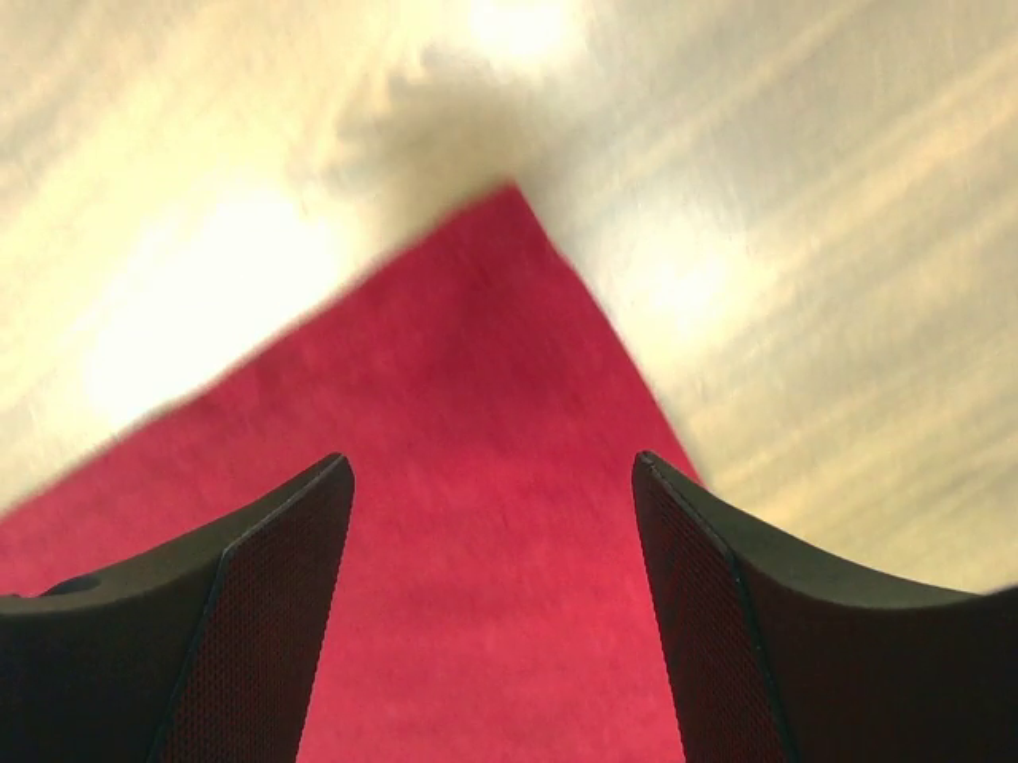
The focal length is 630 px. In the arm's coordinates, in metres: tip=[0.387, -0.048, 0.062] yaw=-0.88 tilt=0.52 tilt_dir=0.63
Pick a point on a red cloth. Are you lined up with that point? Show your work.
Red cloth: at (485, 404)
Spot straight below the gripper: (487, 396)
Gap right in the picture ≈ -0.001 m
Gap up in the picture ≈ -0.002 m
Picture right, in the arm's axes = (cos(yaw), sin(yaw)) = (cos(-0.88), sin(-0.88)) = (0.637, -0.771)
Picture up, in the arm's axes = (-sin(yaw), cos(yaw)) = (0.771, 0.637)
Move = gap right × picture right + gap up × picture up = -0.001 × (0.637, -0.771) + (-0.002) × (0.771, 0.637) = (-0.002, -0.001) m
New position = tip + move = (0.387, -0.048) + (-0.002, -0.001) = (0.385, -0.049) m
Distance to move = √((-0.002)² + (-0.001)²) = 0.002 m
Lined up (within 0.02 m)? 0.002 < 0.02, so yes
